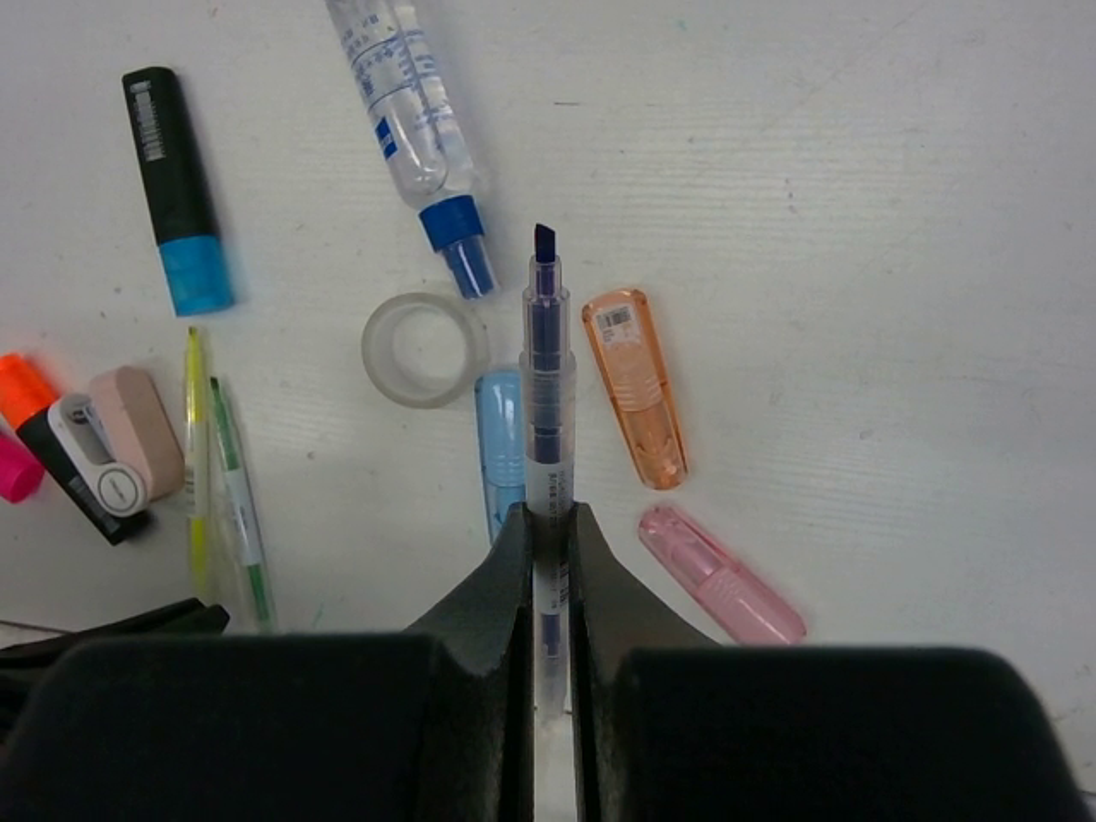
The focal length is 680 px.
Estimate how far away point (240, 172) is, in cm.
29.8
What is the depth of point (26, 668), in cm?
24.4
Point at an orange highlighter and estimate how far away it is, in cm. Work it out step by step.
Pixel: (619, 324)
Edges: (610, 291), (662, 489)
Apparent size = sqrt((662 - 610)^2 + (489 - 291)^2) = 205 px
Real size ≈ 8.4 cm
Distance = focal length * real size / apparent size = 680 * 8.4 / 205 = 27.9 cm
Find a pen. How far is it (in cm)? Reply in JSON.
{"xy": [545, 358], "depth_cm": 11.5}
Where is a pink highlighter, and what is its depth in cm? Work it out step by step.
Pixel: (709, 572)
Edges: (697, 601), (738, 559)
Apparent size = sqrt((738 - 697)^2 + (601 - 559)^2) = 59 px
Real size ≈ 2.5 cm
Distance = focal length * real size / apparent size = 680 * 2.5 / 59 = 28.8 cm
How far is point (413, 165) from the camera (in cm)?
25.7
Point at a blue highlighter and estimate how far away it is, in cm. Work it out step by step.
Pixel: (173, 175)
Edges: (147, 69), (205, 313)
Apparent size = sqrt((205 - 147)^2 + (313 - 69)^2) = 251 px
Real size ≈ 10.5 cm
Distance = focal length * real size / apparent size = 680 * 10.5 / 251 = 28.4 cm
